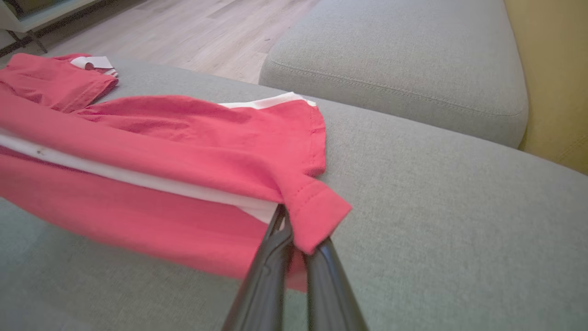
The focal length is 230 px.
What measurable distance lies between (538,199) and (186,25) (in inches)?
74.08

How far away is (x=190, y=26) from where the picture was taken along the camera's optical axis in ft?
4.726

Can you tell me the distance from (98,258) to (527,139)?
666 mm

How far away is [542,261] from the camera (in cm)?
19.6

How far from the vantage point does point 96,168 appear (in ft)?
0.504

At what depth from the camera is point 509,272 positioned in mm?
191

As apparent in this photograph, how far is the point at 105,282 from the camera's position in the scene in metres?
0.195

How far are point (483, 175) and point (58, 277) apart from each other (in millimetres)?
454

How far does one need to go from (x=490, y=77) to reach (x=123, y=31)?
2.026m

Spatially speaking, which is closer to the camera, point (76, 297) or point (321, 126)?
point (76, 297)

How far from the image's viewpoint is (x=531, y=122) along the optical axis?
40.1 cm

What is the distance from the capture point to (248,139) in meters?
0.275

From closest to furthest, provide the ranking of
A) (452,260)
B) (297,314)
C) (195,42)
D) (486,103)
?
(297,314) → (452,260) → (486,103) → (195,42)

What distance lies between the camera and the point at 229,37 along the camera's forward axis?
131.2 centimetres

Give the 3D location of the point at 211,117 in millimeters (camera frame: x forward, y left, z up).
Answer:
(298, 110, 88)

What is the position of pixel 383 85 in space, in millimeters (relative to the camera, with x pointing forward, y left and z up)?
(426, -170, 186)

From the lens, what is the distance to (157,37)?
4.510 feet

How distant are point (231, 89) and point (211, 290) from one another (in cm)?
30.8

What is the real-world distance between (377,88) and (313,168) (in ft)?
0.949

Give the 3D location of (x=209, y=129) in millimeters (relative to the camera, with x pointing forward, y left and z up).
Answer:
(278, 105, 67)

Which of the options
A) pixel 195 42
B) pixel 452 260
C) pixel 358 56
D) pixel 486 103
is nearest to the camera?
pixel 452 260

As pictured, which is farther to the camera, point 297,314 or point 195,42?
point 195,42

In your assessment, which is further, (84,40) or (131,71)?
(84,40)
